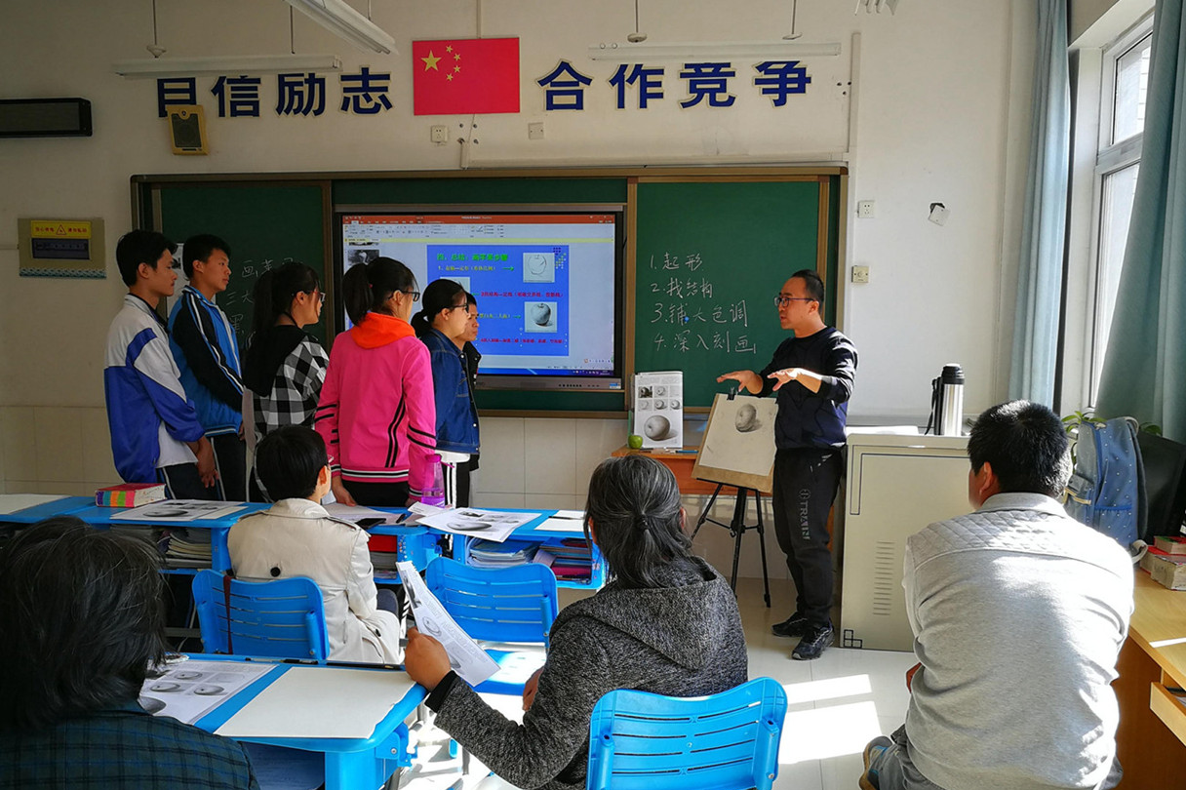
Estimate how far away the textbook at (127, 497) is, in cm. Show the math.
Opposite edges: (95, 496), (167, 496)
Real span: about 26.4 cm
Span in the image = 167 - 95 = 72 px
Focal length: about 1140 px
Depth = focal length * real span / span in the image = 1140 * 26.4 / 72 = 418.0 cm
